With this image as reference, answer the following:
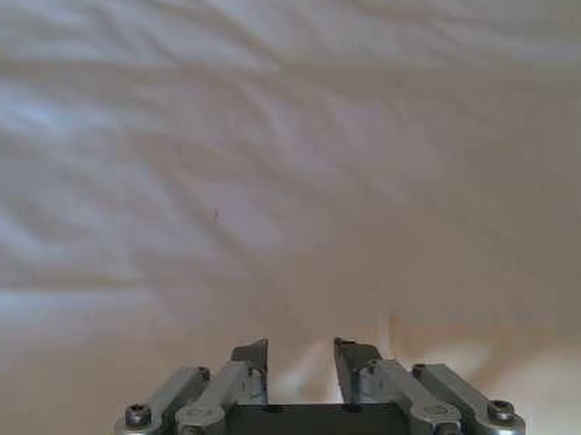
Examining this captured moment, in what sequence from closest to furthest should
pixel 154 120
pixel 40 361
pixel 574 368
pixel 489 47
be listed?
pixel 40 361 → pixel 574 368 → pixel 154 120 → pixel 489 47

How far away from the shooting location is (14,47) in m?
0.406

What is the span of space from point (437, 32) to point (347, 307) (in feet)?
1.195

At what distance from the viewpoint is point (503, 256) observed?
0.365 meters

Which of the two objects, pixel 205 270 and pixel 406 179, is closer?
pixel 205 270

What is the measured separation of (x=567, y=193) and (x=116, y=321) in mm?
343

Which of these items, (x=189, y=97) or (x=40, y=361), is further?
(x=189, y=97)

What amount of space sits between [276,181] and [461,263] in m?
0.134

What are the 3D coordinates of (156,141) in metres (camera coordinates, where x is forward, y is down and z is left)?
(0.371, -0.052, 0.092)

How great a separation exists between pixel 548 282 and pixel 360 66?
0.799 ft

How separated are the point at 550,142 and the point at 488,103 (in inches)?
2.45

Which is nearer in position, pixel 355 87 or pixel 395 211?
pixel 395 211

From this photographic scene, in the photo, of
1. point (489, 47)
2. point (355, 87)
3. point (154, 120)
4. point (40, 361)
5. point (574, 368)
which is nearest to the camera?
point (40, 361)

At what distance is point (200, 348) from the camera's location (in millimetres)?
280

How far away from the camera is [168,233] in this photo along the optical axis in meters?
0.324

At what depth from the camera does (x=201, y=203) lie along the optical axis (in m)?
0.344

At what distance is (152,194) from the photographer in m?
0.340

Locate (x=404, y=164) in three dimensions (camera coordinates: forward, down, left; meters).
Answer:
(0.408, -0.039, -0.084)

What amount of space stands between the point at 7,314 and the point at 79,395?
60 mm

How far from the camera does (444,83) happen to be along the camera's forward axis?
19.55 inches

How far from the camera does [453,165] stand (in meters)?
0.418

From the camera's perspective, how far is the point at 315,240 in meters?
0.344

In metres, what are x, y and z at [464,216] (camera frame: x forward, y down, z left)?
(0.383, 0.000, -0.121)
